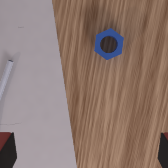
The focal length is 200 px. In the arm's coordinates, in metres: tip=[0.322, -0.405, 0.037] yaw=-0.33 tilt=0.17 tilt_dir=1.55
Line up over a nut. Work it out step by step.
Nut: pixel (118, 44)
Going straight down, the gripper lands at: (91, 101)
Error right in the picture: about 0.025 m
Error up in the picture: about 0.058 m
Picture right, in the arm's axes = (cos(yaw), sin(yaw)) = (cos(-0.33), sin(-0.33)) = (0.946, -0.324)
Picture up, in the arm's axes = (-sin(yaw), cos(yaw)) = (0.324, 0.946)
Move = error right * picture right + error up * picture up = 0.025 * (0.946, -0.324) + 0.058 * (0.324, 0.946) = (0.042, 0.047) m
Goal = tip + move = (0.322, -0.405) + (0.042, 0.047) = (0.364, -0.358) m
Distance to move = sqrt(0.042^2 + 0.047^2) = 0.063 m
Lined up before moving (within 0.02 m)? 0.063 >= 0.02, so no
